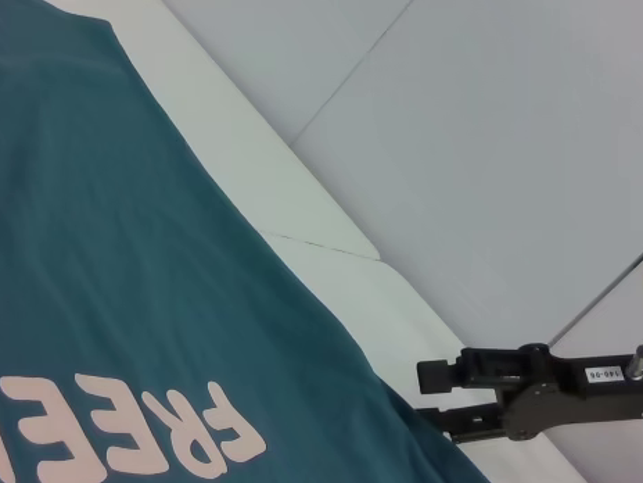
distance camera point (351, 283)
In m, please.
roughly 0.777 m
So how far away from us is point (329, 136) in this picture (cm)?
roughly 100.3 cm
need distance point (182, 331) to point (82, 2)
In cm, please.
roughly 51.2 cm
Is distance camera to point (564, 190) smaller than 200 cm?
yes
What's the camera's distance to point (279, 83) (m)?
roughly 1.043 m
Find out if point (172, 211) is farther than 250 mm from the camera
yes
